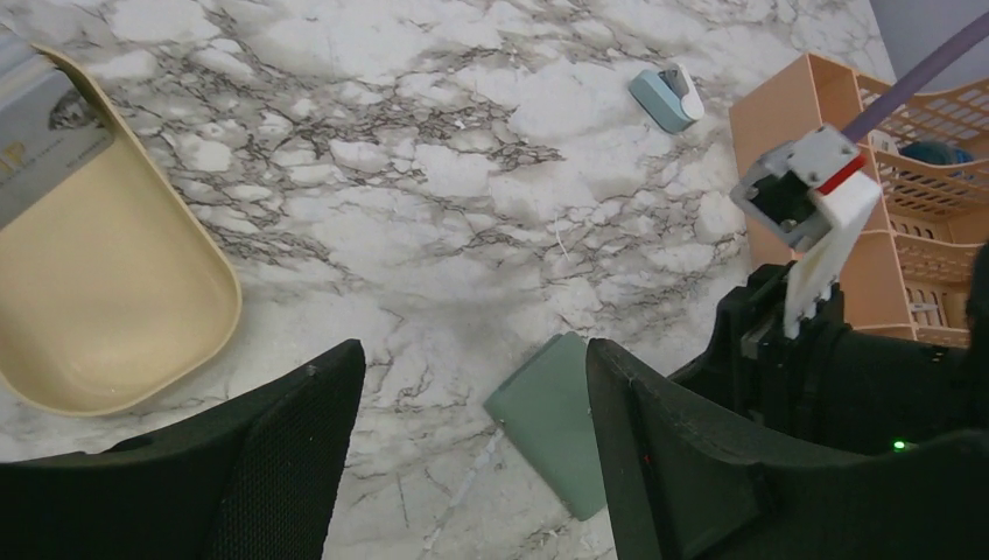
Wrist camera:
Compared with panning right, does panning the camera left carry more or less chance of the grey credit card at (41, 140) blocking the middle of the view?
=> More.
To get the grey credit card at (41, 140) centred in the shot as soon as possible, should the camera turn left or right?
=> Left.
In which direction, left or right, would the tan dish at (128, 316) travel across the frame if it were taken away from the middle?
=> Left.
